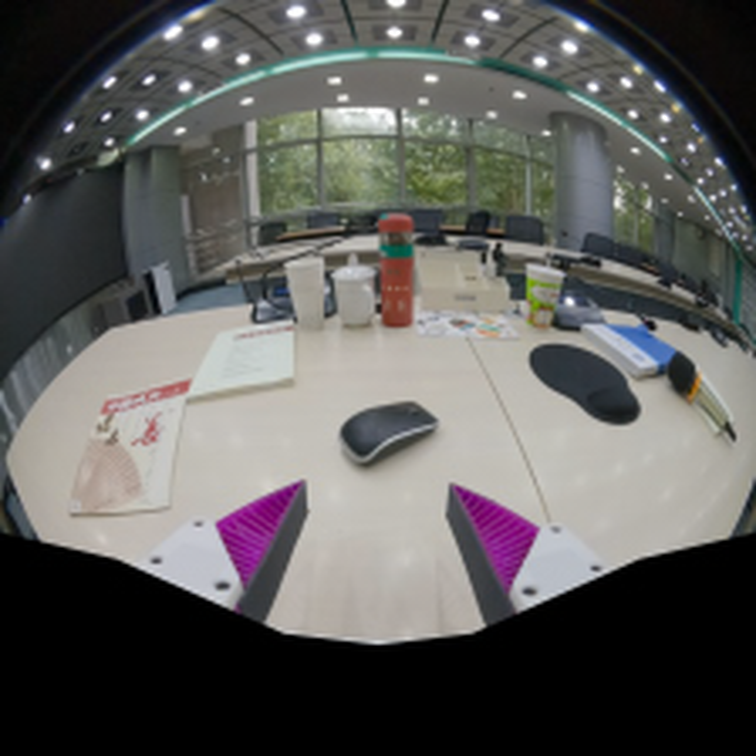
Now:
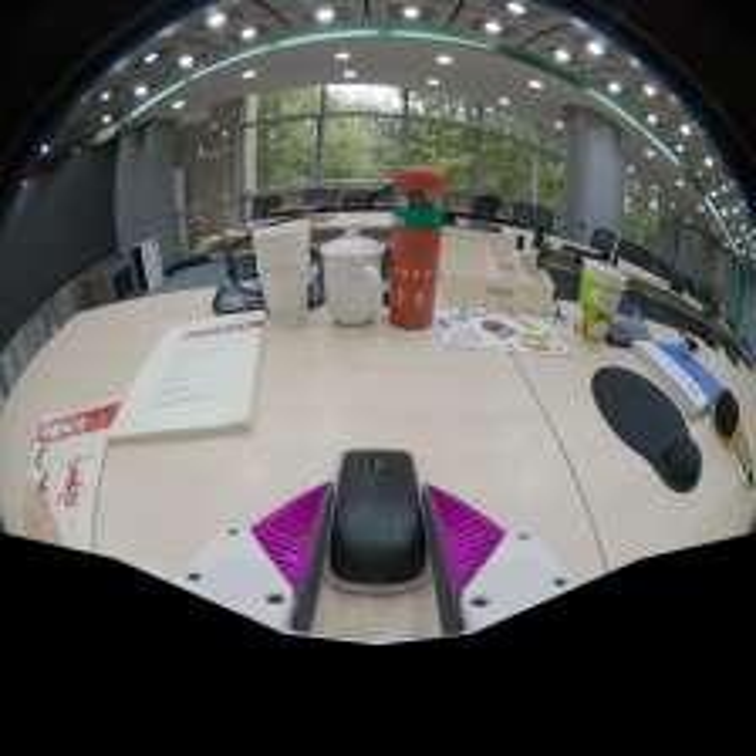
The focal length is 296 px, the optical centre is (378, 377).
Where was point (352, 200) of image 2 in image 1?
[354, 224]
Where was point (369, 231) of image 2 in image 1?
[367, 255]
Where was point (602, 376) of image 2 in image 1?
[541, 350]
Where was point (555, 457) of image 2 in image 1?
[486, 393]
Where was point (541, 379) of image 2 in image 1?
[487, 353]
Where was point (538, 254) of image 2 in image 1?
[497, 266]
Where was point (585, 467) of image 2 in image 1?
[510, 399]
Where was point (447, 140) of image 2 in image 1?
[442, 156]
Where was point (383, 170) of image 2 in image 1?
[382, 190]
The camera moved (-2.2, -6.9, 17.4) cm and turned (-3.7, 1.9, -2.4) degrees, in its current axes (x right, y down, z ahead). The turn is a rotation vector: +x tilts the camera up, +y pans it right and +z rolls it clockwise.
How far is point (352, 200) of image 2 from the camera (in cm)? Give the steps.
Same point in image 1: (354, 224)
Lens distortion: too large to triangulate
Estimated depth: about 226.1 cm
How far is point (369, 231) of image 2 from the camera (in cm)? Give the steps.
Same point in image 1: (367, 255)
Lens distortion: too large to triangulate
Estimated depth: about 138.5 cm
